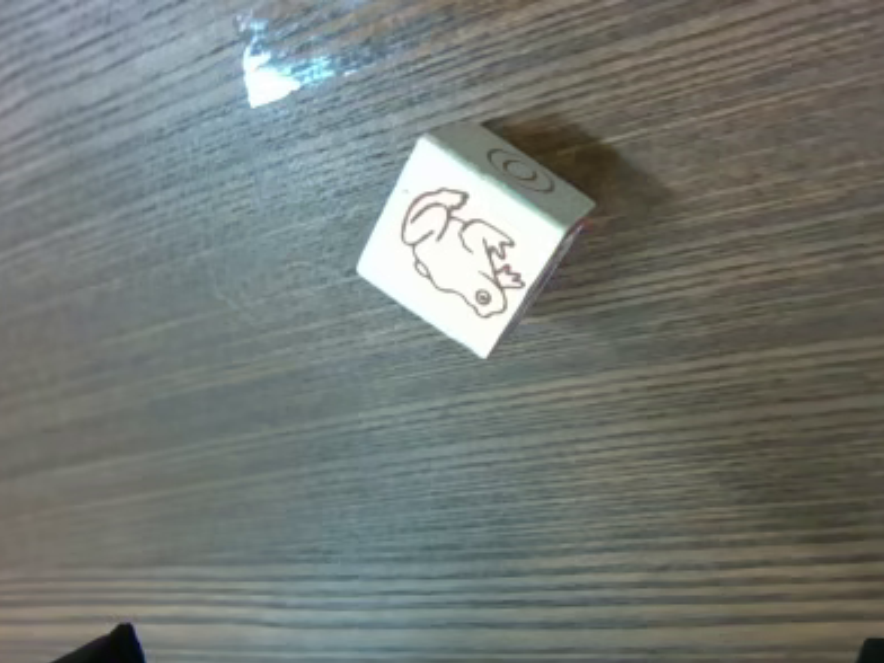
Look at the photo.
How wide is the pale wooden cube near (481,222), so I know how far to open the claw?
(A) 1.2 inches (B) 0.3 inches (C) 2.4 inches (D) 0.6 inches
Answer:
(A)
I'd like the distance from the camera to the pale wooden cube near (481,222).
(A) 5.0 inches (B) 2.5 inches
Answer:
(A)
